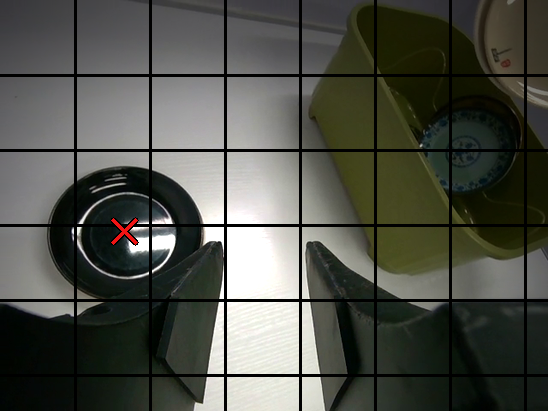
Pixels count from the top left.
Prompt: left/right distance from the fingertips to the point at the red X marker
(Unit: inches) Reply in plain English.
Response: Maybe 5.9 inches left.

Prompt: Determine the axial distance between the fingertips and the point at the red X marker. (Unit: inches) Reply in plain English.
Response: The point at the red X marker is 4.6 inches ahead.

